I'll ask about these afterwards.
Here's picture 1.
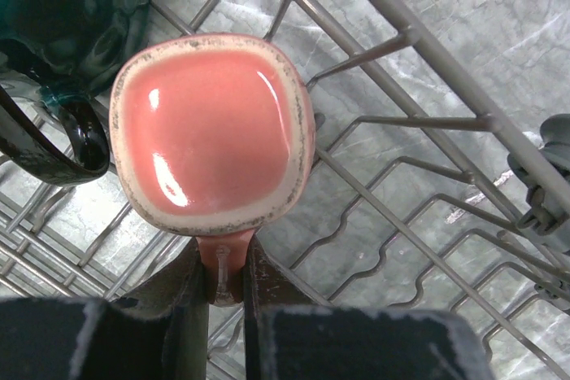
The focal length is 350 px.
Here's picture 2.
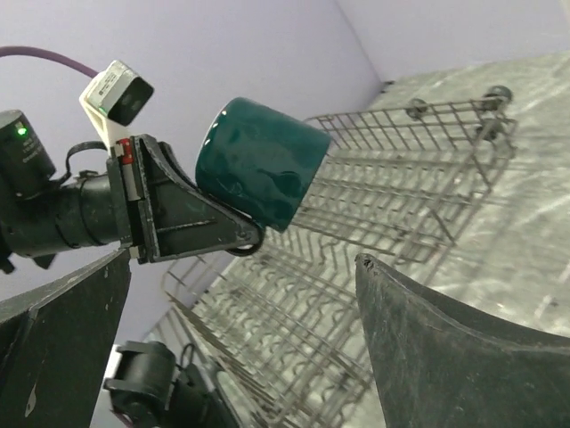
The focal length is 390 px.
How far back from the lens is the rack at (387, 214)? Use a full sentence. Relative to the camera, the rack at (387, 214) sits at a depth of 58.0 centimetres.
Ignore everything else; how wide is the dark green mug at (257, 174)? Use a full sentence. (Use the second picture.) Side to side, the width of the dark green mug at (257, 174) is about 8.2 centimetres.
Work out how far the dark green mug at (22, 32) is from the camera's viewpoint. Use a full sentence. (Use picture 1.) The dark green mug at (22, 32) appears at a camera distance of 8.6 centimetres.
